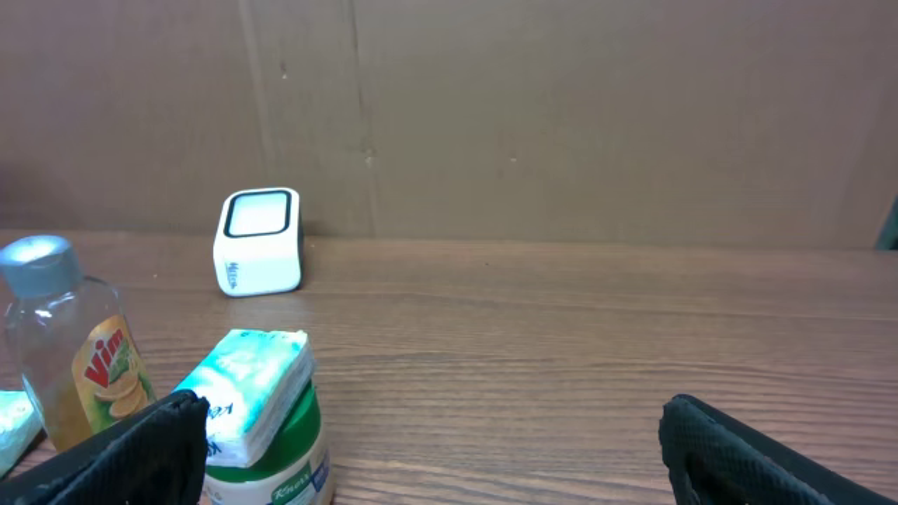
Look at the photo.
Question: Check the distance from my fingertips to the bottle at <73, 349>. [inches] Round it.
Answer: 10 inches.

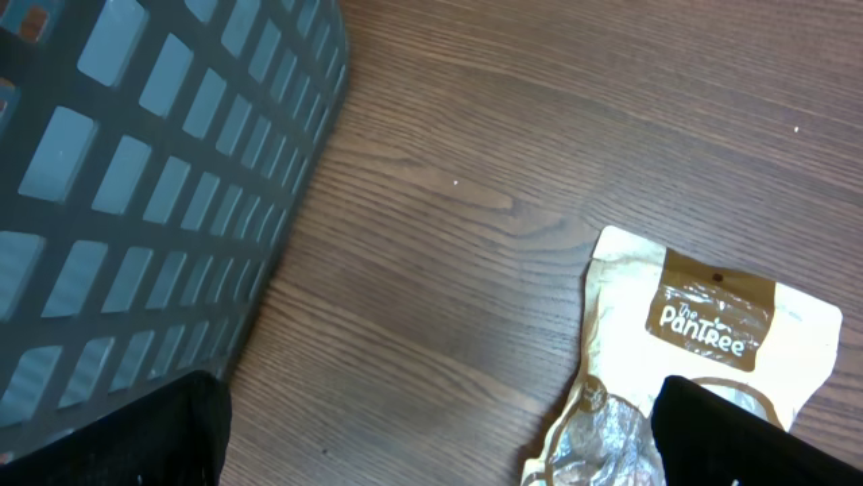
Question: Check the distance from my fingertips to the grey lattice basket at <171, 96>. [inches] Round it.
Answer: 5 inches.

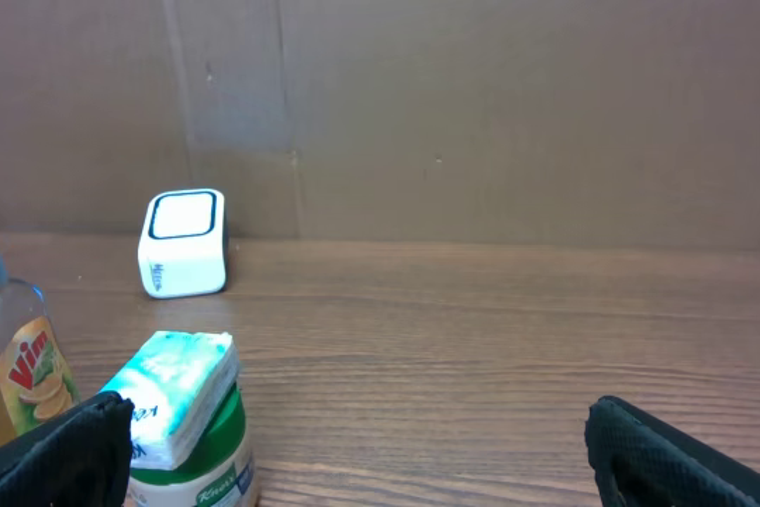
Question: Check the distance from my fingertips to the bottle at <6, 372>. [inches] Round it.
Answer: 10 inches.

